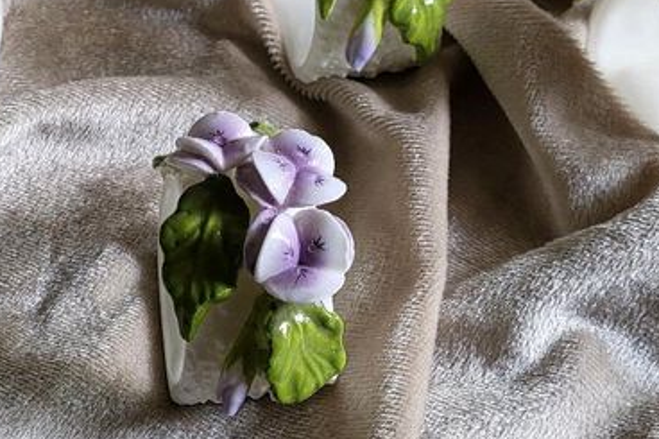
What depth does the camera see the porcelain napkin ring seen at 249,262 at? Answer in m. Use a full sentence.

The distance between the lens and the porcelain napkin ring seen at 249,262 is 0.443 metres.

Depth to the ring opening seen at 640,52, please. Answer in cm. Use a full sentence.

Relative to the camera, the ring opening seen at 640,52 sits at a depth of 52.8 centimetres.

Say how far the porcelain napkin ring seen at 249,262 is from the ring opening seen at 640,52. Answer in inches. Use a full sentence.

The real-world distance between the porcelain napkin ring seen at 249,262 and the ring opening seen at 640,52 is approximately 5.2 inches.

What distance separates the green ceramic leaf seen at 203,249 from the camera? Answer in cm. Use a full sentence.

The green ceramic leaf seen at 203,249 has a depth from the camera of 45.0 centimetres.

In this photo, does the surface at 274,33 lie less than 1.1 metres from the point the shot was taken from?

Yes

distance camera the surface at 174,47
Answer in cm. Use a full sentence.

The distance from the camera to the surface at 174,47 is 54.9 centimetres.

